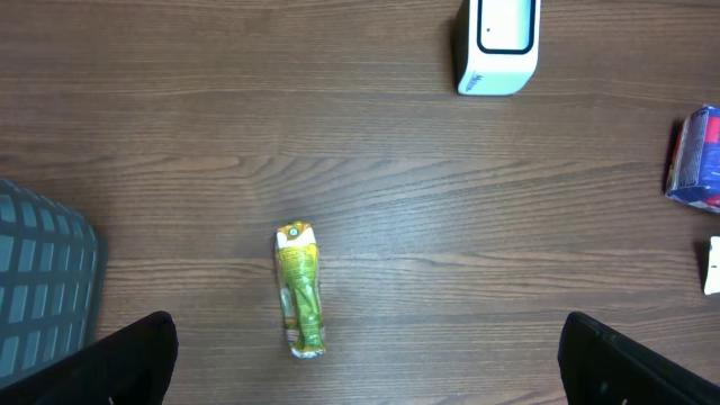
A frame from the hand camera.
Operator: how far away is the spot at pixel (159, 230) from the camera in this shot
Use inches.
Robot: 16.4 in
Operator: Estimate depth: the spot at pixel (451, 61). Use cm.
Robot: 50.8 cm
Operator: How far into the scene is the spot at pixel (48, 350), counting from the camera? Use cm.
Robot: 31.6 cm
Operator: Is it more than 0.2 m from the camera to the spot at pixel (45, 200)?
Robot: Yep
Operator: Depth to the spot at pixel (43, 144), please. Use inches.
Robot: 16.5 in
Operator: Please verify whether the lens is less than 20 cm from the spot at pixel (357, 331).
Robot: Nope
